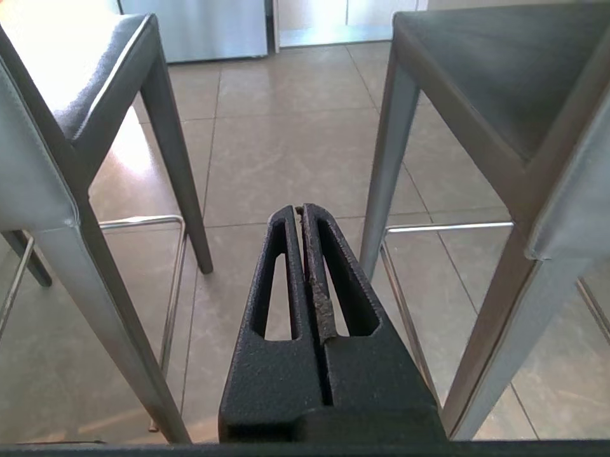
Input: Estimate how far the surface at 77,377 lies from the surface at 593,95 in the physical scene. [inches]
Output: 33 in.
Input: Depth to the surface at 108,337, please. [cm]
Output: 40 cm.
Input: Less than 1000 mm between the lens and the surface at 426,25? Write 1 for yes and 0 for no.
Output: 1
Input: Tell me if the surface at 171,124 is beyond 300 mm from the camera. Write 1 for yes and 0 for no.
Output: 1
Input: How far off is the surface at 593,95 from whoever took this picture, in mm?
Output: 217 mm.
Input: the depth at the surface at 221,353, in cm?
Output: 78 cm.
